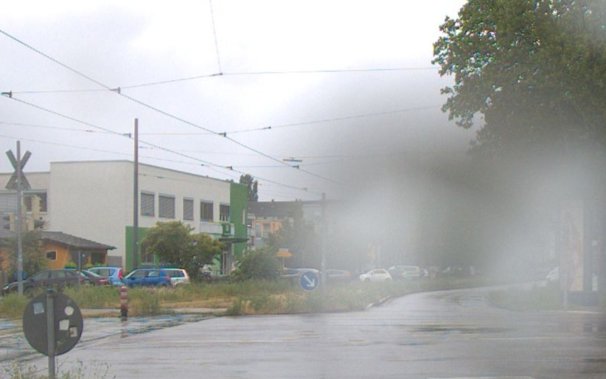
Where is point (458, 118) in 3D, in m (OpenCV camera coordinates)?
(7.18, -3.10, 55.13)

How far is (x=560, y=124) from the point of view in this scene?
4964 cm

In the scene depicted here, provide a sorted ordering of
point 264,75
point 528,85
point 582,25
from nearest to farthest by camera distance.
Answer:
point 264,75
point 528,85
point 582,25

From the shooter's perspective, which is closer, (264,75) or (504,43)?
(264,75)

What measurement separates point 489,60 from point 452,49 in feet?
9.64

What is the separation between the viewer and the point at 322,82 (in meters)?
36.0

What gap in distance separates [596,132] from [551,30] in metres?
5.78

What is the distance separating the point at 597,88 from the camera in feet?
176

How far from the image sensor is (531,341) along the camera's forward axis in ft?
70.8

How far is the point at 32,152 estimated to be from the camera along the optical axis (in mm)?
38809

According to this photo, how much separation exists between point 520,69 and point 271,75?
17221 mm

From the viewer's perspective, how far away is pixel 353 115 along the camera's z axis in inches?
1423

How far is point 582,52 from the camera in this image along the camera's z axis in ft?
162

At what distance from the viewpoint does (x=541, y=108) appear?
49547 millimetres

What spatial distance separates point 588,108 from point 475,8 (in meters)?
6.37

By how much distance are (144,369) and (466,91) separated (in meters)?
39.9

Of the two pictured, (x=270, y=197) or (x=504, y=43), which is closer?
(x=270, y=197)

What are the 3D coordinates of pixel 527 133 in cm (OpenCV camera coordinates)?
(933, -223, 4968)

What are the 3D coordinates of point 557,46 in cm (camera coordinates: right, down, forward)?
(1068, -572, 5028)

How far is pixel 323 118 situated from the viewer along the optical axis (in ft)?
119

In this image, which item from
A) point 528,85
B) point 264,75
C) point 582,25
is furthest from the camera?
point 582,25

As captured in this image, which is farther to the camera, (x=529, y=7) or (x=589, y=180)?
(x=589, y=180)

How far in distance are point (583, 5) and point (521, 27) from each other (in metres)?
2.86
